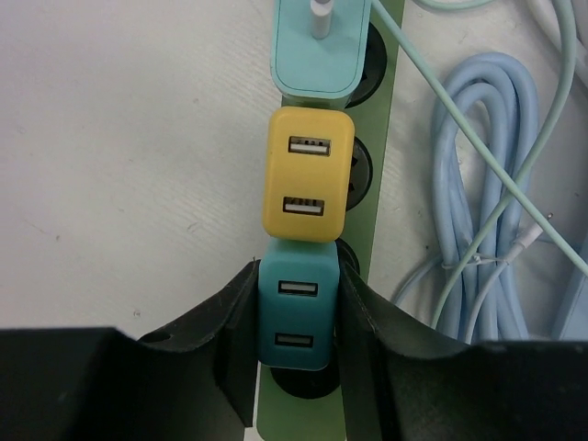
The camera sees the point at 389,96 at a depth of 15.5 cm.
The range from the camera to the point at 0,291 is 21.0 cm.
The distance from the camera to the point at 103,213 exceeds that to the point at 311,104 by 8.6 cm.
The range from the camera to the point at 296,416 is 17.2 cm.
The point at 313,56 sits 10.4 cm from the camera.
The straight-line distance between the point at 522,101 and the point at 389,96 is 6.0 cm.
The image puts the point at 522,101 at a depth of 15.7 cm.
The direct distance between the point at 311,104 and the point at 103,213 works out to 14.5 cm.
